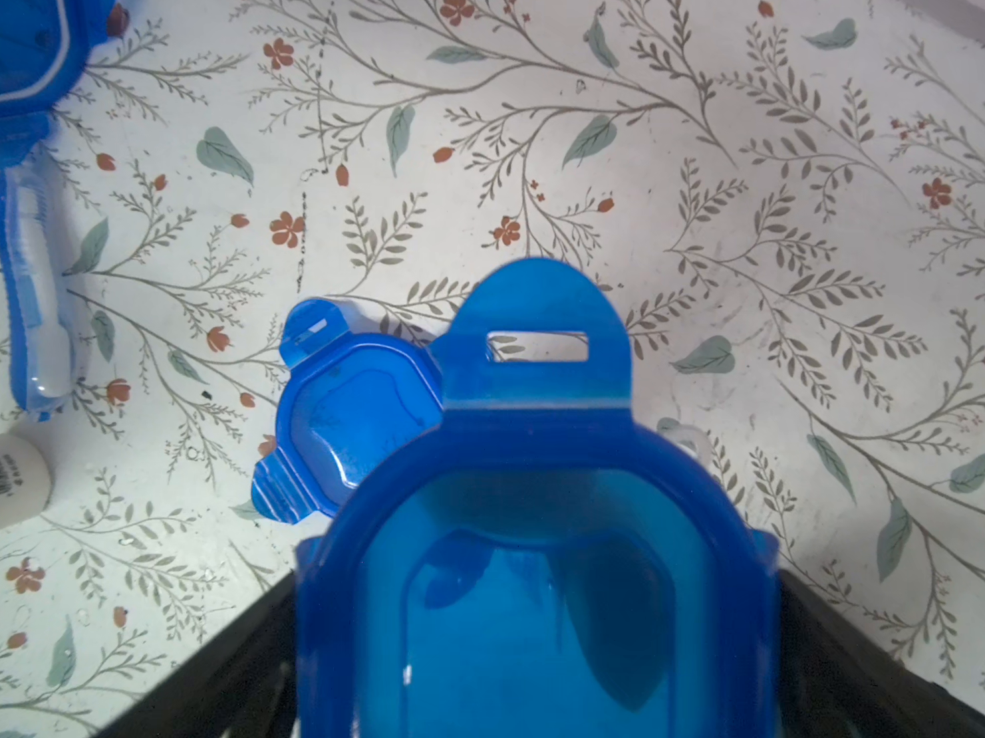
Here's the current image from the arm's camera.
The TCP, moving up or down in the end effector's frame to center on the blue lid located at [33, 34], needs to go 0.117 m up.
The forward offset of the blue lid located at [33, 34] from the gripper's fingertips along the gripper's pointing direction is 0.191 m.
